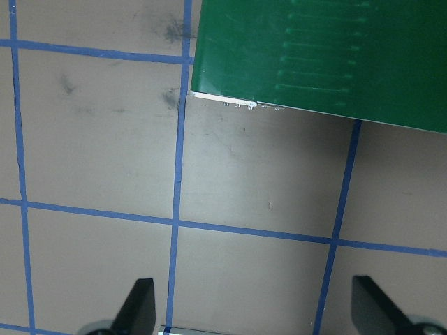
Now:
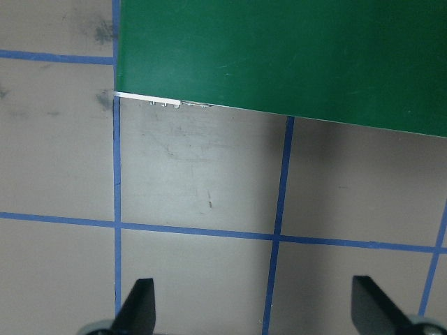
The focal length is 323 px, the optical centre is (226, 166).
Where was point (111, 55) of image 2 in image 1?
[180, 54]
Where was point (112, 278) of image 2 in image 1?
[166, 274]
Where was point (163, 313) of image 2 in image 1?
[214, 312]
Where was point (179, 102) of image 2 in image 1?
[254, 103]
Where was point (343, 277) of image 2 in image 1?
[399, 284]
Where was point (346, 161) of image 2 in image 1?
[411, 167]
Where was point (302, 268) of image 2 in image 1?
[358, 273]
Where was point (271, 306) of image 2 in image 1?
[323, 309]
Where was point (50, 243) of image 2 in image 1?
[107, 238]
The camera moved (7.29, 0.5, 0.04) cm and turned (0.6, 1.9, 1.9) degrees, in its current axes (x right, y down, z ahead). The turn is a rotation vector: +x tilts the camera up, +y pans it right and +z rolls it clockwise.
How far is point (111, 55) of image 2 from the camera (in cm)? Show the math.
Match in image 1: (180, 54)
Lens distortion: small
Without the rotation = (180, 54) rotated by (-0.6, -1.9, -1.9) degrees = (166, 59)
Disparity in x = 166 - 111 = 55 px
Pixels from centre = 166 - 226 = -60 px
Depth = (focal length * move right - pixels from centre * move ahead) / disparity = (323 * 7.29 - (-60) * 0.04) / 55 = (2354.67 - (-2.4)) / 55 = 2357.07 / 55 = 42.9 cm
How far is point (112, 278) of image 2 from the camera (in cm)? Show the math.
Match in image 1: (166, 274)
Lens distortion: small
Without the rotation = (166, 274) rotated by (-0.6, -1.9, -1.9) degrees = (158, 281)
Disparity in x = 158 - 112 = 46 px
Pixels from centre = 158 - 226 = -68 px
Depth = (focal length * move right - pixels from centre * move ahead) / disparity = (323 * 7.29 - (-68) * 0.04) / 46 = (2354.67 - (-2.72)) / 46 = 2357.39 / 46 = 51.2 cm
